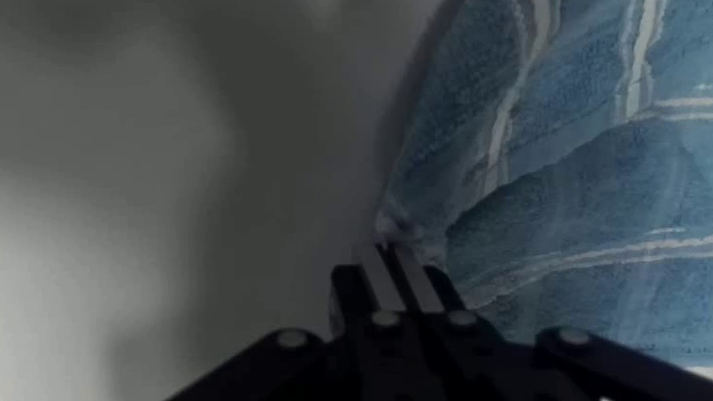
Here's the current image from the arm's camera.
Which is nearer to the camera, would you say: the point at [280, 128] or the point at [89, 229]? It looks like the point at [89, 229] is nearer.
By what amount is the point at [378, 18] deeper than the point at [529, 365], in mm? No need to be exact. Just about 54 mm.
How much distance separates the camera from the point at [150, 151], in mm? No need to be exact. I'd estimate 141 mm.
